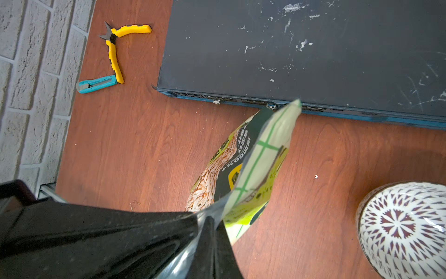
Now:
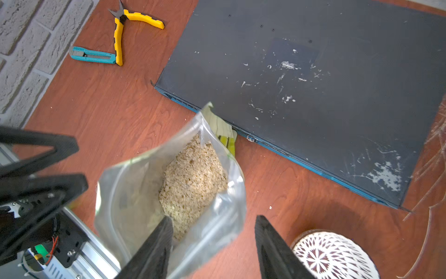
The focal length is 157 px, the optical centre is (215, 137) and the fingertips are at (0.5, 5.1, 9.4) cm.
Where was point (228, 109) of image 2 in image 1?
[237, 83]
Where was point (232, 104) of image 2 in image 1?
[240, 76]
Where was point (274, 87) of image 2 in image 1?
[282, 39]
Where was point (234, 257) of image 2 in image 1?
[289, 243]
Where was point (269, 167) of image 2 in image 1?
[301, 132]
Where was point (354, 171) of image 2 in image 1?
[419, 97]
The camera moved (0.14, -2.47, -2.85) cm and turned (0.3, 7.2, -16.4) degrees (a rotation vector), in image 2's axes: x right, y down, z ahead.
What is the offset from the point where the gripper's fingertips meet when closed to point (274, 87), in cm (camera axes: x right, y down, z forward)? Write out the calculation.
Match in image 1: (282, 39)
Lens distortion: small, but non-square pixels can throw off triangulation
Depth by eye: about 28.4 cm
Right of the camera: about 10.8 cm
Down from the camera: about -8.3 cm
Offset = (right, down, depth) - fingertips = (10.8, -8.3, 28.4) - (0.5, 5.1, 9.4) = (10.3, -13.4, 19.0) cm
If I closed now, would that point be between the fingertips? no
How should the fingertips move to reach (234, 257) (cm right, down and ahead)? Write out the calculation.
Match in image 1: (289, 243)
Lens distortion: small
With the camera's turn undone = (289, 243) rotated by (-0.3, -7.2, 16.4) degrees = (235, 254)
Disparity in y = 254 - 257 = -3 px, too small to triangulate
Depth by eye: about 29.0 cm
Right of the camera: about 3.7 cm
Down from the camera: about 20.9 cm
Offset = (right, down, depth) - fingertips = (3.7, 20.9, 29.0) - (0.5, 5.1, 9.4) = (3.2, 15.8, 19.6) cm
If I closed now, would that point be between the fingertips? no
